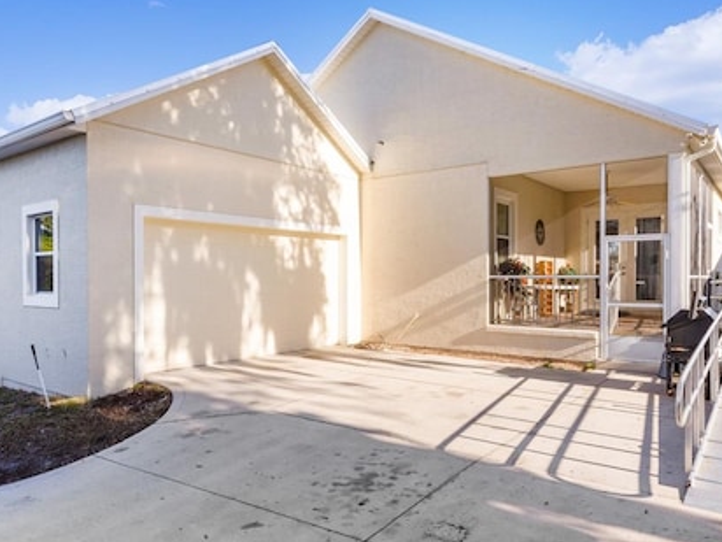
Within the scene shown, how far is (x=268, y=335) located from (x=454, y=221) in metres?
4.47

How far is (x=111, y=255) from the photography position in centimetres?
765

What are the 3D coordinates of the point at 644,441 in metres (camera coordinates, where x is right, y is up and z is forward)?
(2.90, -1.74, 5.44)

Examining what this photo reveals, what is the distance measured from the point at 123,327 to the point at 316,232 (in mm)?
4658

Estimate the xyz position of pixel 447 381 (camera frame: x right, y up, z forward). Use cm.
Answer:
(134, -171, 818)

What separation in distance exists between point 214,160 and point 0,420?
5.06 meters

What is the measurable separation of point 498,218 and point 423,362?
4.21 metres

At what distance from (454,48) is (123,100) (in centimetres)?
675

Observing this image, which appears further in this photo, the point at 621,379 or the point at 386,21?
the point at 386,21

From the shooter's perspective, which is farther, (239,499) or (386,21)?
(386,21)

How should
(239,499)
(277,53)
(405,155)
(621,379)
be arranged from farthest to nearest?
(405,155), (277,53), (621,379), (239,499)

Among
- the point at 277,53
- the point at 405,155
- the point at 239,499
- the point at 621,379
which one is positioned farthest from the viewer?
the point at 405,155

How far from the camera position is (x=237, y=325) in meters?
9.88

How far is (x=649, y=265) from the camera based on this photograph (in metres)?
14.0

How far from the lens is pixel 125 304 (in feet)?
25.7

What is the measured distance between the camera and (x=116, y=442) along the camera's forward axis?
5.73 meters

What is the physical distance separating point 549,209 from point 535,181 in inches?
51.1

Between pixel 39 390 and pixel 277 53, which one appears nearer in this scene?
pixel 39 390

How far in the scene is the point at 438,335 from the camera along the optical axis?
11328 mm

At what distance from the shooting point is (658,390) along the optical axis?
7.62 meters

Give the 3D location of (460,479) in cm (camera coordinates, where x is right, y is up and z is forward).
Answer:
(84, -177, 447)

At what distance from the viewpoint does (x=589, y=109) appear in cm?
958

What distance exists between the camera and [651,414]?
251 inches
